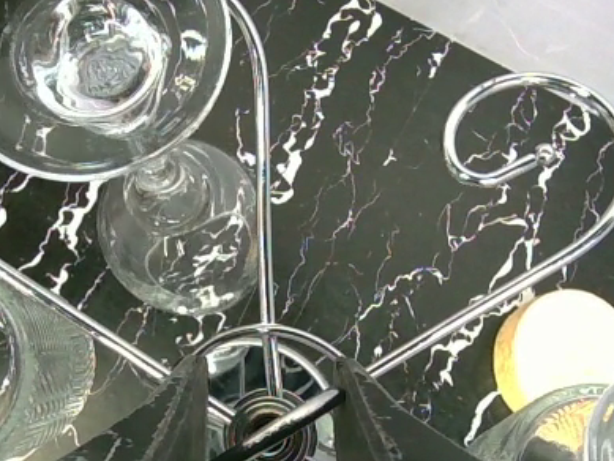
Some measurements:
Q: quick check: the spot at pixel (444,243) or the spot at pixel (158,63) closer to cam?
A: The spot at pixel (158,63).
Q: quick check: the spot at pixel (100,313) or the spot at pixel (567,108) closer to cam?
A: The spot at pixel (100,313).
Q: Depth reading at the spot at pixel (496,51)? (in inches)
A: Approx. 22.2 inches.
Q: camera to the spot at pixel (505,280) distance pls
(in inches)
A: Approx. 20.2 inches.
